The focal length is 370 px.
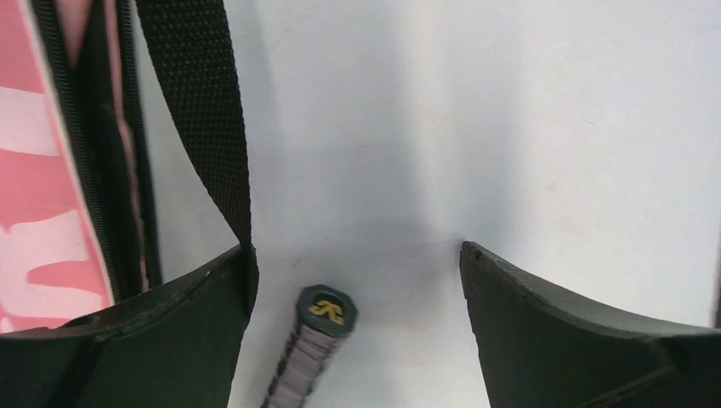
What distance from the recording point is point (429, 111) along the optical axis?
0.438 feet

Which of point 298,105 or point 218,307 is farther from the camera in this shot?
point 298,105

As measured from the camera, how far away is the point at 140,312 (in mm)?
79

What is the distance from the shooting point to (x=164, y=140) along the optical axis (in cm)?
18.0

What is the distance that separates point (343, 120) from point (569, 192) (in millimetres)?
88

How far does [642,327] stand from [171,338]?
3.73 inches

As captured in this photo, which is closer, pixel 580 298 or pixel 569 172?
pixel 580 298

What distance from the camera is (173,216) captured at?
204mm

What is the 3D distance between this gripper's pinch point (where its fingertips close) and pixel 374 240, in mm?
19

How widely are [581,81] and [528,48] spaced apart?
0.020m

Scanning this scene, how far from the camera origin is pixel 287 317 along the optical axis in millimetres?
210

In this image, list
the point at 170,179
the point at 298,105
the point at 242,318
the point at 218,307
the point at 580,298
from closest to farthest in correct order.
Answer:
the point at 580,298, the point at 218,307, the point at 242,318, the point at 298,105, the point at 170,179

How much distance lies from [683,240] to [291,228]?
155mm

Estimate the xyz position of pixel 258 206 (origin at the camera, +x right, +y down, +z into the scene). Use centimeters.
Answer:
(-5.1, 0.0, 18.0)

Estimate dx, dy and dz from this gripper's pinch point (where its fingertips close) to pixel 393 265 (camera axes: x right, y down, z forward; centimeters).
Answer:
(1.6, 1.0, 2.0)

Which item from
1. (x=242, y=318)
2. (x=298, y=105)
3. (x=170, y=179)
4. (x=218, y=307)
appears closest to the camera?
(x=218, y=307)

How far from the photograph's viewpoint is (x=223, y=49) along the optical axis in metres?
0.094

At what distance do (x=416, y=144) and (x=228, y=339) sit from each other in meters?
0.095

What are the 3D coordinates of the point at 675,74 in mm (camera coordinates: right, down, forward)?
(92, -38, 106)

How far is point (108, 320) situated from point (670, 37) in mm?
158

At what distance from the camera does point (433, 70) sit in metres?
0.127

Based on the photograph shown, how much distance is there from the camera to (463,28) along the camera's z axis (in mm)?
118

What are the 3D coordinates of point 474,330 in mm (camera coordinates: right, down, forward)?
(41, 45, 132)

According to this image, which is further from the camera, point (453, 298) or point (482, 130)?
point (453, 298)

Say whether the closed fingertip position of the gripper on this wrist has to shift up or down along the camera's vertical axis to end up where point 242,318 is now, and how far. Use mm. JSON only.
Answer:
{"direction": "down", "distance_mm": 22}

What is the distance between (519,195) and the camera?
136mm

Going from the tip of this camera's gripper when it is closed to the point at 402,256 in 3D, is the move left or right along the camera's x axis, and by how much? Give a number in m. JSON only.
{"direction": "right", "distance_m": 0.020}
